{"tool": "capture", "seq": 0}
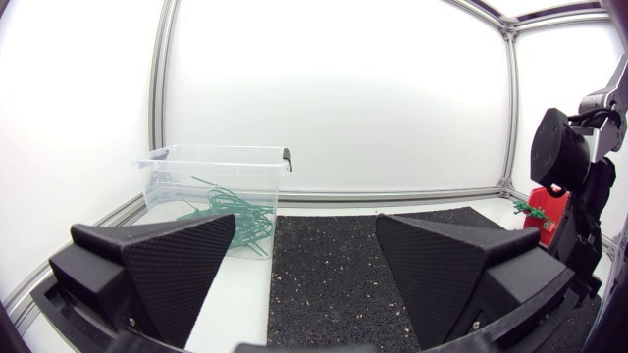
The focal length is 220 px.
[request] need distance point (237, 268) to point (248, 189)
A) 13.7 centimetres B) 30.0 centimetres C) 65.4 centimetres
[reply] A
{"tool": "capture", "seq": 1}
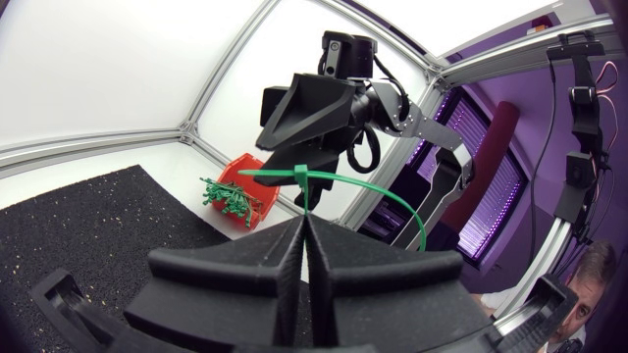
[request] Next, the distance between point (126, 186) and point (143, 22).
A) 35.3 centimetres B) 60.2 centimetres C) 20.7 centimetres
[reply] A
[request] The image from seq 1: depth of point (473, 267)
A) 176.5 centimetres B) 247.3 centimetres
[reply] B
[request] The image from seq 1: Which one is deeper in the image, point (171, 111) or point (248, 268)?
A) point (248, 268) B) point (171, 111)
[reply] B
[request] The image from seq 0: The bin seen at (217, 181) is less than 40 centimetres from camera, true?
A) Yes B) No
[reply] A
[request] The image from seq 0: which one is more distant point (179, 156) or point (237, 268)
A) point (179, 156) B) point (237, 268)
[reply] A
